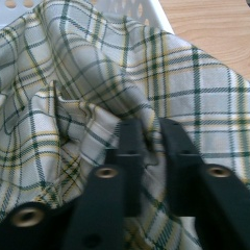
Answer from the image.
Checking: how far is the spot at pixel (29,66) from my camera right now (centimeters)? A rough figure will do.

15 cm

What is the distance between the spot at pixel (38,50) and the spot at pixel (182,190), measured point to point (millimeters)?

131 mm

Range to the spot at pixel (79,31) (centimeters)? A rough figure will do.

13 cm

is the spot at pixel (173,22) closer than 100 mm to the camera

nope

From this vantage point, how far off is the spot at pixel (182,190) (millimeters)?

77 mm

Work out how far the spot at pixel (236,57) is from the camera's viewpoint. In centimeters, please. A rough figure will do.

25 cm

